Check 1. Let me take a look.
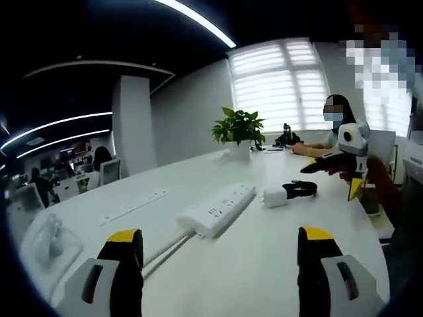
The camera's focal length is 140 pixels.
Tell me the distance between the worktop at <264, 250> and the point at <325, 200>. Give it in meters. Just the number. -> 0.21
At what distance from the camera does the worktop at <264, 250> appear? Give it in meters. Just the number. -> 0.17
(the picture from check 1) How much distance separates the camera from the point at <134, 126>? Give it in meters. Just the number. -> 2.56
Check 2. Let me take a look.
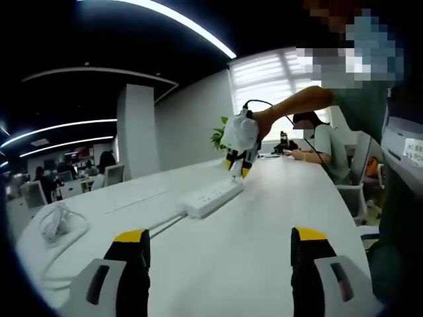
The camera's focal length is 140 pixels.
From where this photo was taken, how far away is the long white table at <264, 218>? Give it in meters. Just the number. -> 0.24
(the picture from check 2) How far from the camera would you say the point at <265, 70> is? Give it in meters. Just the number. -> 2.02
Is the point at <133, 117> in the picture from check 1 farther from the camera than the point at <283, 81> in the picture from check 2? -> yes
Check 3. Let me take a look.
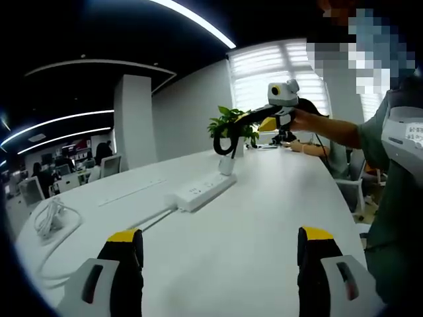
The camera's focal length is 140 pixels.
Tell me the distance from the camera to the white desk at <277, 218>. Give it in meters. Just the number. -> 0.20
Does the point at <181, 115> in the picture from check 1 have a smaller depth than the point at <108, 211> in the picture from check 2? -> no
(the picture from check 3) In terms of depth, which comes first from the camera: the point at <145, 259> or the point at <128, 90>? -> point at <145, 259>
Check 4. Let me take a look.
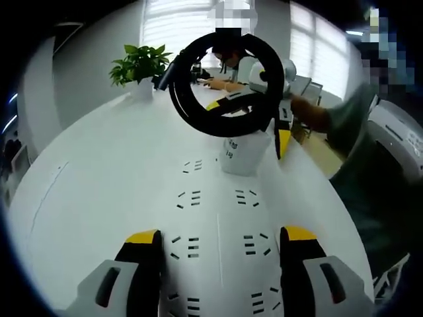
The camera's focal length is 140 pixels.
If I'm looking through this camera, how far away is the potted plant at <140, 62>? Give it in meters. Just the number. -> 0.49
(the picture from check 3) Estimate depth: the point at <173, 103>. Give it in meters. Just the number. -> 3.12
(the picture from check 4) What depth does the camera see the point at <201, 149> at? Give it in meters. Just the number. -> 0.24
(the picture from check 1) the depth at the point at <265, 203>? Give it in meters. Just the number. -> 0.29
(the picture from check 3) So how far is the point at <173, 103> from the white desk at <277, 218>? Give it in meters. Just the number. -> 3.56
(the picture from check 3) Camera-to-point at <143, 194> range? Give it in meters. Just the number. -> 0.38
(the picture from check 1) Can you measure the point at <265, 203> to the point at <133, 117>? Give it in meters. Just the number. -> 3.12
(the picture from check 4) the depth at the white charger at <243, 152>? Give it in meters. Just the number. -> 0.13
